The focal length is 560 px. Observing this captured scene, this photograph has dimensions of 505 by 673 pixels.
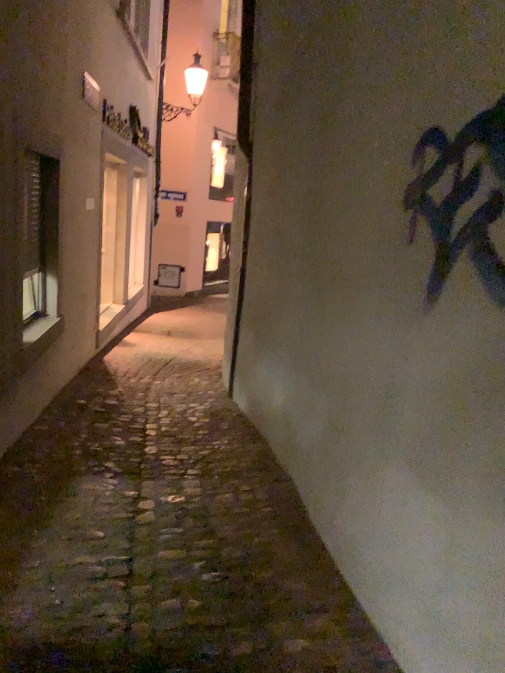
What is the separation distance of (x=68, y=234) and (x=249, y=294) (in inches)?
58.7

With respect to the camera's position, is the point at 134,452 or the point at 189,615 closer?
the point at 189,615

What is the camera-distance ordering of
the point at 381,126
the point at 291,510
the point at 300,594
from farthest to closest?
the point at 291,510 > the point at 381,126 > the point at 300,594

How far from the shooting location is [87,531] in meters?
2.41

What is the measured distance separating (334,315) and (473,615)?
1.48m

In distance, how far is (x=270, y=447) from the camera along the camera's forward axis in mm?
3629

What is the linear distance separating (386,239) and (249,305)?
8.24ft

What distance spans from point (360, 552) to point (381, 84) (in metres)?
1.85

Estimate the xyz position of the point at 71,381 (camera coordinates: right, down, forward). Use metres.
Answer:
(-1.50, 0.43, 4.64)

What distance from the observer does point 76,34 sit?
13.1 ft

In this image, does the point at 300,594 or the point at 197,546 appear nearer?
the point at 300,594

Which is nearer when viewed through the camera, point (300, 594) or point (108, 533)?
point (300, 594)

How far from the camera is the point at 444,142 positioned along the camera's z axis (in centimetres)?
176

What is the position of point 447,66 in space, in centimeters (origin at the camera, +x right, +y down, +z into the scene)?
(62, -83, 175)

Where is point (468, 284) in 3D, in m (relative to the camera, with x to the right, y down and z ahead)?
(0.62, -0.13, 1.60)

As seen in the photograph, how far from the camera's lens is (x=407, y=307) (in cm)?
196

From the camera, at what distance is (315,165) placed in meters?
2.96

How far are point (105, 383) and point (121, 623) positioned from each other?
3.05 metres

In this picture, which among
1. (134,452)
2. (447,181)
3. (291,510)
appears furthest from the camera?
(134,452)

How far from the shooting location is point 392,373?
6.74 feet

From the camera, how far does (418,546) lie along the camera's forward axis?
69.4 inches

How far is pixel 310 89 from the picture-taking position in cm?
303

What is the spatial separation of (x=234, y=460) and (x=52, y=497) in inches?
43.7
